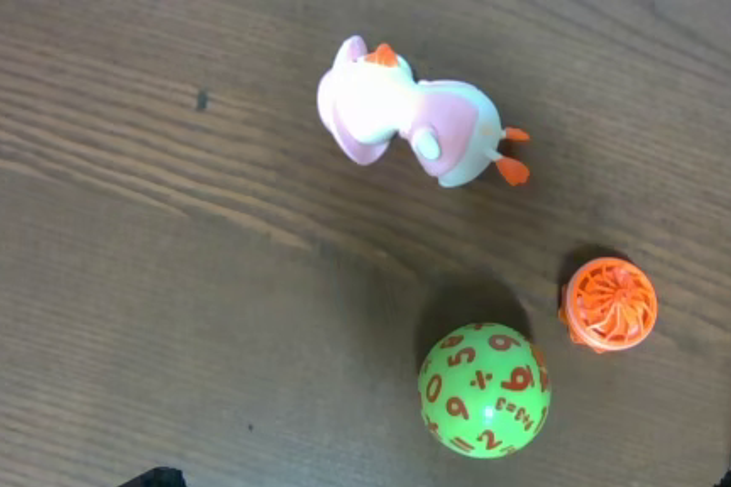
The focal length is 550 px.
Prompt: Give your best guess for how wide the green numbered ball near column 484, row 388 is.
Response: 6.0 cm wide.

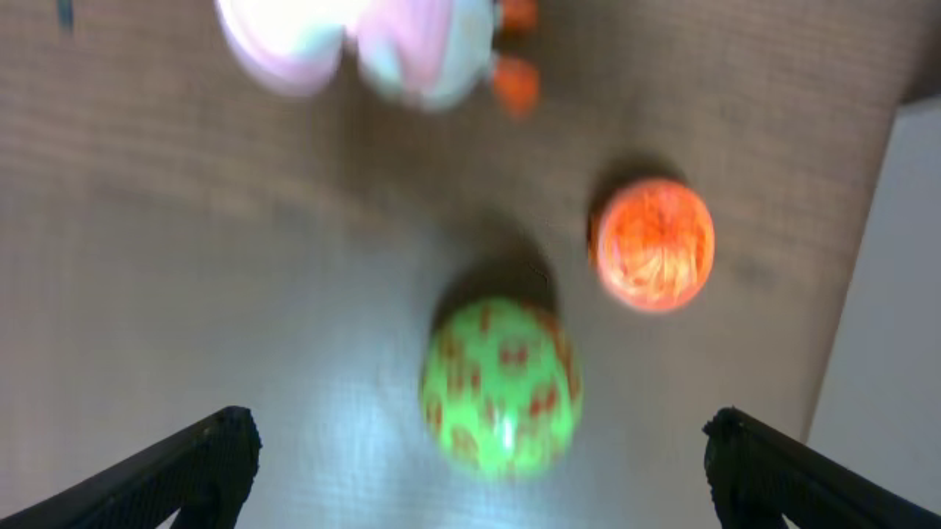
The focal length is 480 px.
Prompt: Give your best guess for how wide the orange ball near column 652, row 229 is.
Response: 5.3 cm wide.

